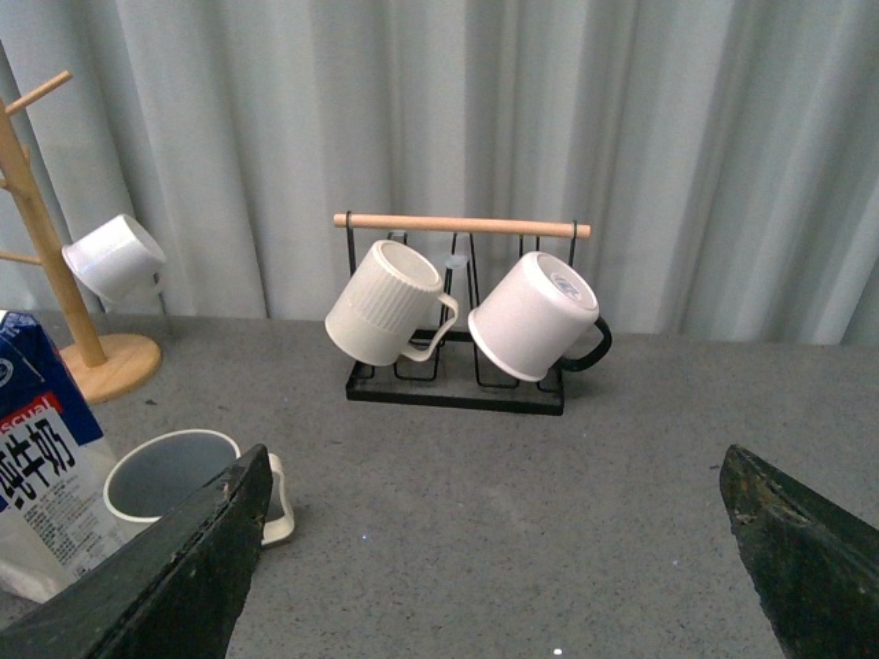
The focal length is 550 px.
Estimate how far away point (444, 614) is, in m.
0.368
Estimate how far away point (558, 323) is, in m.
0.467
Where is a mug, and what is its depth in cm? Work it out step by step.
Location: (541, 308)
Opposite edges: (501, 368), (585, 284)
Apparent size = sqrt((585 - 501)**2 + (368 - 284)**2) = 119 px
Real size ~ 10.9 cm
Depth = focal length * real size / apparent size = 550 * 10.9 / 119 = 50.4 cm
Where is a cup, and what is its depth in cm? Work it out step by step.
Location: (394, 287)
Opposite edges: (362, 362), (428, 260)
Apparent size = sqrt((428 - 362)**2 + (362 - 260)**2) = 121 px
Real size ~ 11.6 cm
Depth = focal length * real size / apparent size = 550 * 11.6 / 121 = 52.7 cm
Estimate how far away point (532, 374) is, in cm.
50.2
